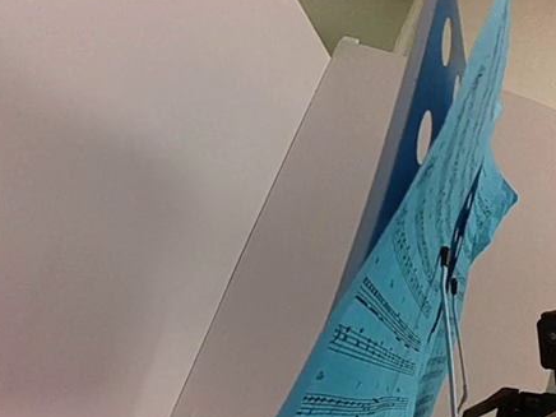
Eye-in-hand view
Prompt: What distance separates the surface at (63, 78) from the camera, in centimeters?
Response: It's about 34.2 cm away.

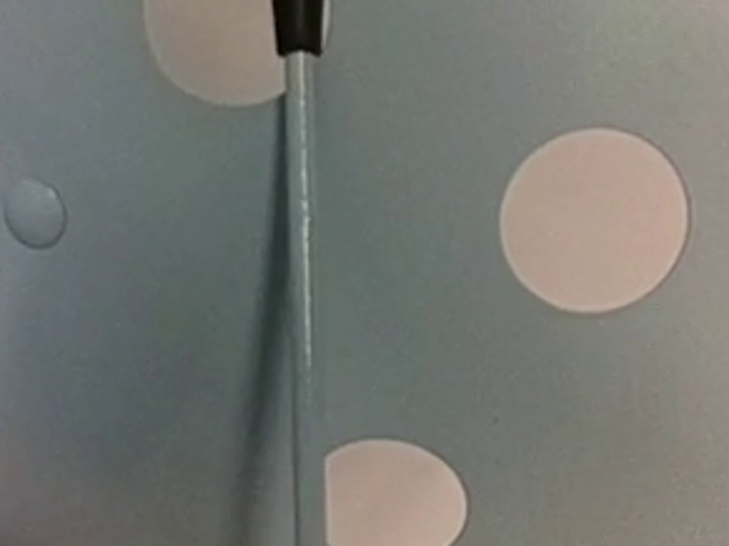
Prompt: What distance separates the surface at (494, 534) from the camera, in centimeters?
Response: It's about 10.2 cm away.

